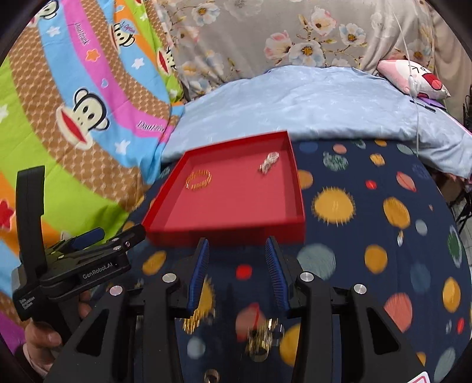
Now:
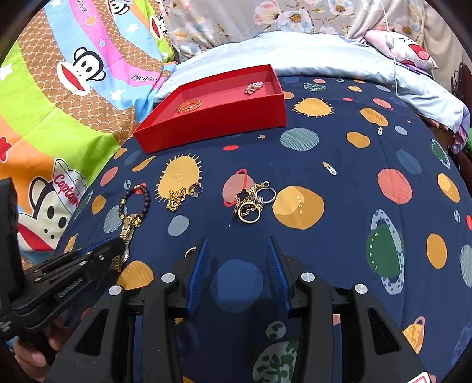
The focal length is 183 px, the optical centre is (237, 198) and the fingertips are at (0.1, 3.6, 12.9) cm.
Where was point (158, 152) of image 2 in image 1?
[167, 248]
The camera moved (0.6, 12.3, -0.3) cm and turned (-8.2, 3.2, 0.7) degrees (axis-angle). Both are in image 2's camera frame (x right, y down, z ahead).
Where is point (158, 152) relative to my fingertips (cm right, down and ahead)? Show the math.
In image 1: (167, 248)
Lens distortion: too large to triangulate
Depth ≈ 28.3 cm
Right of the camera ≈ -13.3 cm
Down from the camera ≈ -7.8 cm
Offset = (right, down, depth) - fingertips = (-13.3, -7.8, 28.3) - (0.1, 3.6, 12.9) = (-13.4, -11.4, 15.4) cm
If I closed now, would that point be between the fingertips? no
